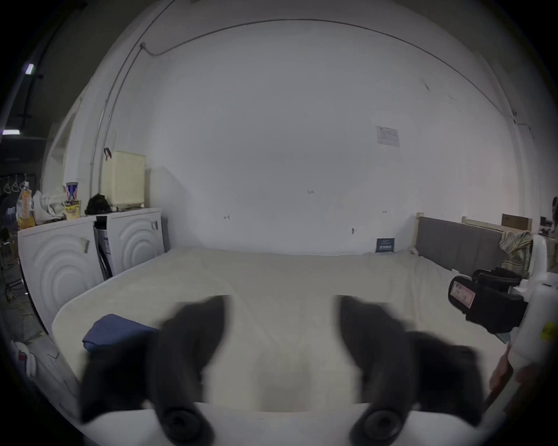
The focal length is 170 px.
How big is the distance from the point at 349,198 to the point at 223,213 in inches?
38.56

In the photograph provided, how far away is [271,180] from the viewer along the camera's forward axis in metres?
1.21

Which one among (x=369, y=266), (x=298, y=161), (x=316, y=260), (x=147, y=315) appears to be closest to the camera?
(x=147, y=315)

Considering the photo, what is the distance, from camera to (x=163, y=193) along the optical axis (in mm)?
1311

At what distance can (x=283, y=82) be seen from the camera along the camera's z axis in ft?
3.56

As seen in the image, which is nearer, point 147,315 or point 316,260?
point 147,315

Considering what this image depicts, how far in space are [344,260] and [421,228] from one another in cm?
72.8

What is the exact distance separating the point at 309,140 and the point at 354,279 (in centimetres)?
99.8

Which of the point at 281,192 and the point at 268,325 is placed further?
the point at 281,192

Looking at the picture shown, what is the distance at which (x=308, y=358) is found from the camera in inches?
12.85

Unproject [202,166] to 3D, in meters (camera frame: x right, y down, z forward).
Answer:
(-0.642, -0.481, 1.244)

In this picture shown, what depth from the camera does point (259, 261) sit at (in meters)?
1.01

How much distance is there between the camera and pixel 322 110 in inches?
43.07

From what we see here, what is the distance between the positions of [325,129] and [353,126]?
24.3 centimetres

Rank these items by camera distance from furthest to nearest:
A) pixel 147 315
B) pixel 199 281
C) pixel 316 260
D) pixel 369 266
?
pixel 316 260, pixel 369 266, pixel 199 281, pixel 147 315

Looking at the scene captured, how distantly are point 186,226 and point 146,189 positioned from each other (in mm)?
663

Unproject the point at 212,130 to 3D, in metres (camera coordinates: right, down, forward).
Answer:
(-0.575, -0.795, 1.199)

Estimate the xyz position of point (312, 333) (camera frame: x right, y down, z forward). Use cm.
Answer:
(9.8, 32.8, 41.9)

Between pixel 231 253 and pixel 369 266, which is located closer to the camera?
pixel 369 266

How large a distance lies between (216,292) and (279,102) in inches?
54.91

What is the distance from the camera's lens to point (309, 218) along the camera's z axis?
121.2cm

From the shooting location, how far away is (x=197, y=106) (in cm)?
118.2

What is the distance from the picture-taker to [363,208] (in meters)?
1.17
